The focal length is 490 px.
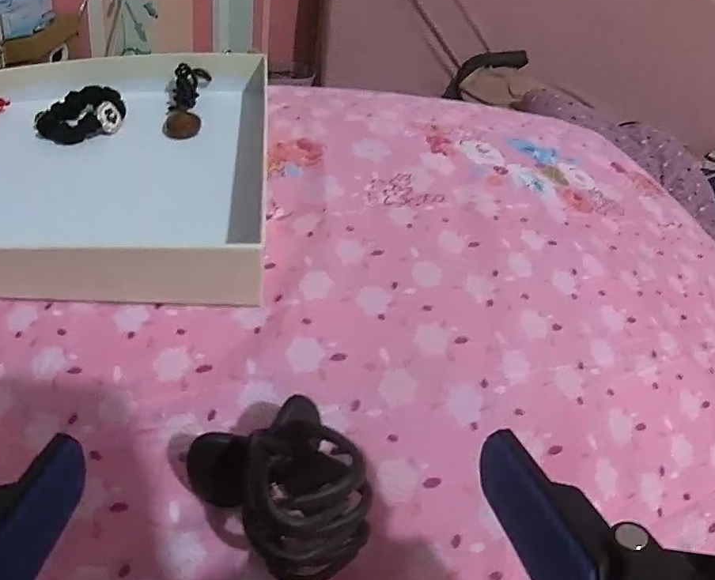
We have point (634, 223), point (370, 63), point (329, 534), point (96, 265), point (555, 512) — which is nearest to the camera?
point (555, 512)

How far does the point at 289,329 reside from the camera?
19.7cm

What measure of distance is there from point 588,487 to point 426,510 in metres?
0.067

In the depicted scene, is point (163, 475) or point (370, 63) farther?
point (370, 63)

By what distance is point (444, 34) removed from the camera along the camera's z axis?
0.950m

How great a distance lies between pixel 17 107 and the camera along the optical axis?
0.312 m

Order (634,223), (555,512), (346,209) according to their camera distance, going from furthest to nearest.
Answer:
(634,223) > (346,209) > (555,512)

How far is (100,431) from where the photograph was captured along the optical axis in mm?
149

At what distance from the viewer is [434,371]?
19.1cm

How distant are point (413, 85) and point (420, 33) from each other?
0.120m

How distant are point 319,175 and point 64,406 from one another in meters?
0.188

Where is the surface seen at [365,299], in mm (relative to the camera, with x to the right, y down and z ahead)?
(4, 4, 214)

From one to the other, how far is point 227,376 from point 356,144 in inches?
7.48

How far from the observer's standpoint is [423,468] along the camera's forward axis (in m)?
0.160

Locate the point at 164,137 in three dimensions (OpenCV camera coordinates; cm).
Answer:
(-12.7, -10.4, 29.8)

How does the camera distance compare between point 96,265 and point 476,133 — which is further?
point 476,133

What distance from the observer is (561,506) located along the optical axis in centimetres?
8.1

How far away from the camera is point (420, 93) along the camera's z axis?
3.349 ft

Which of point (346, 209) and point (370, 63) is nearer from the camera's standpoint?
point (346, 209)

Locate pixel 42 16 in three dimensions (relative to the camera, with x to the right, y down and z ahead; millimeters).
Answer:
(-628, -582, 736)

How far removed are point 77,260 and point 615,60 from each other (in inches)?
53.56

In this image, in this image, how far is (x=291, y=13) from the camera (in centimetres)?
97.7

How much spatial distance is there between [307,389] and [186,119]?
0.706 ft
